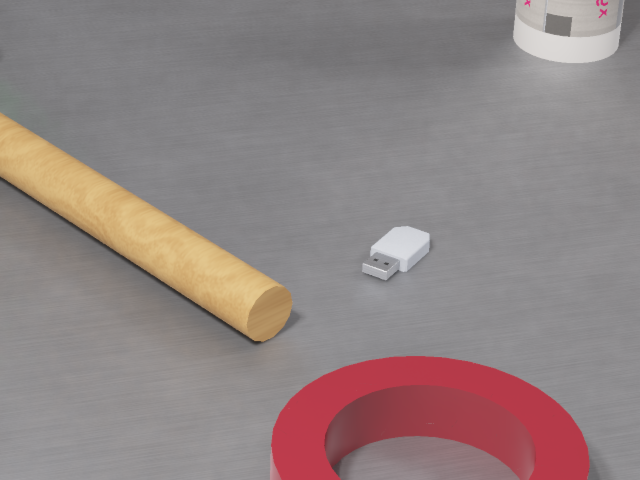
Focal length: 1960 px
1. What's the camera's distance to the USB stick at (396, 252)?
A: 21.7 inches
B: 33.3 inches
B
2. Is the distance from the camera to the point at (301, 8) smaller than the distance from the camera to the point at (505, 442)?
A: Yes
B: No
B
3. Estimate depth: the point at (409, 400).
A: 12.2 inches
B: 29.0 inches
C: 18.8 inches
B
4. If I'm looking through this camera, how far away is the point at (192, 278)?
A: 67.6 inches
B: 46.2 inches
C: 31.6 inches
C
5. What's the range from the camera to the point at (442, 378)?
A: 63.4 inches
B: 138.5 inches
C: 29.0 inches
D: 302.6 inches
C
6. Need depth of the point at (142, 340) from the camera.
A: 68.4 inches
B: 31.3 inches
B
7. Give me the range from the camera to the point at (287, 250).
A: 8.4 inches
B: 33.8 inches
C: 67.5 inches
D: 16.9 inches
B
